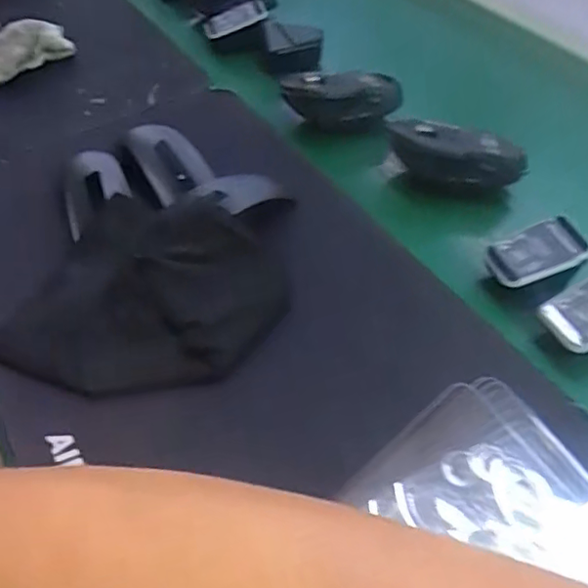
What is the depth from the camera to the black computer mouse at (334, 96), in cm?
58.1
